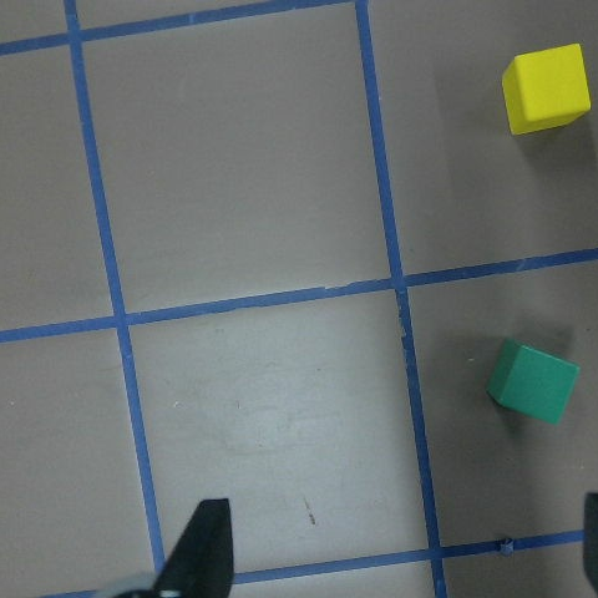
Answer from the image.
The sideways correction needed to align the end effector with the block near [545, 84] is 0.124 m to the right.
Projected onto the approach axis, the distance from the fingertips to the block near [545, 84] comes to 0.292 m.
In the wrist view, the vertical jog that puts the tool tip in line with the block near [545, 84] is 0.187 m up.
